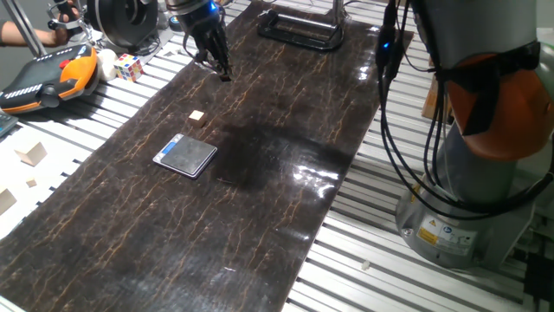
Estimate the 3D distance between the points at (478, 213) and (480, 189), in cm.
4.4
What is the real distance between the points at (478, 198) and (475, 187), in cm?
1.9
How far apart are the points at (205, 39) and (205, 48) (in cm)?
1.7
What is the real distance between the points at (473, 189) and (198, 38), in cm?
55.2
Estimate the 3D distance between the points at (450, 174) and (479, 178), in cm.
4.5
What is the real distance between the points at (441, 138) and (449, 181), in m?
0.080
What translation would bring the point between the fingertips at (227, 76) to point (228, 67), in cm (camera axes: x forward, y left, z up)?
-1.4, -0.4, 1.7
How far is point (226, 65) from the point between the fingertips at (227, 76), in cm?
2.7
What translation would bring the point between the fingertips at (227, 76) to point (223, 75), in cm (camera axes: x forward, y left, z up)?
-2.6, 0.4, -0.3
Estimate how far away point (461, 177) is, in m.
0.667
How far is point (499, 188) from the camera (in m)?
0.654
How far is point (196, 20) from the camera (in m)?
0.717
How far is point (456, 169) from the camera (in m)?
0.673
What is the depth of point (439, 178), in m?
0.687
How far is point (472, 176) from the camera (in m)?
0.662
